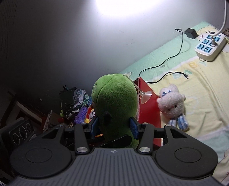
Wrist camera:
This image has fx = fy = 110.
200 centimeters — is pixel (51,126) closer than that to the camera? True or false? True.
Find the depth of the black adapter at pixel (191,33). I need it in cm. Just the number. 36.5
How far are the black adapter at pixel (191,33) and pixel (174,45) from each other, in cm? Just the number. 13.2
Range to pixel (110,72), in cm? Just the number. 85.8
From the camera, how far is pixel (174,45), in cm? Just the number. 48.4
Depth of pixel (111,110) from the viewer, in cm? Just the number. 12.5
